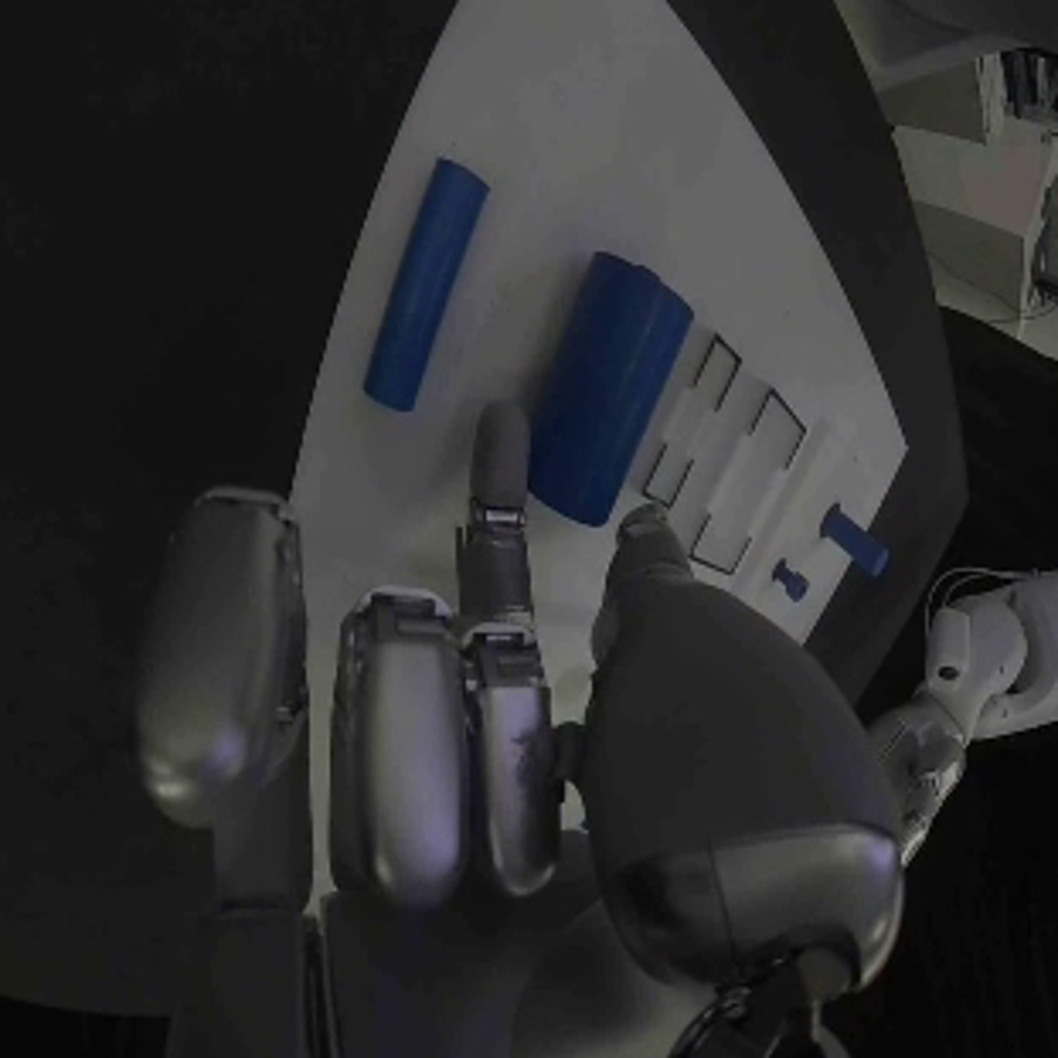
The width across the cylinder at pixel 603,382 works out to 3.0 centimeters.
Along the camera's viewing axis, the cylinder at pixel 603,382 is 12.0 centimeters out.
